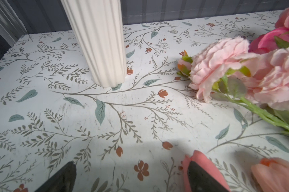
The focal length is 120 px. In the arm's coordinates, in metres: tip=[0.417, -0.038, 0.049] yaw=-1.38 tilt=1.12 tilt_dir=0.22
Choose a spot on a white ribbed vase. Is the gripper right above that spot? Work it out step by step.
White ribbed vase: at (101, 44)
Going straight down, the gripper lands at: (132, 173)
Gap right in the image ≈ -0.030 m
Gap up in the image ≈ 0.112 m
Image right, in the arm's axes = (cos(yaw), sin(yaw)) = (cos(-1.38), sin(-1.38)) = (0.190, -0.982)
Image up, in the arm's axes = (-sin(yaw), cos(yaw)) = (0.982, 0.190)
Move = gap right × image right + gap up × image up = -0.030 × (0.190, -0.982) + 0.112 × (0.982, 0.190) = (0.104, 0.051) m
Target = tip + move = (0.417, -0.038) + (0.104, 0.051) = (0.521, 0.013) m
Distance to move = √(0.104² + 0.051²) = 0.116 m
Lined up (within 0.02 m)? 0.116 ≥ 0.02, so no
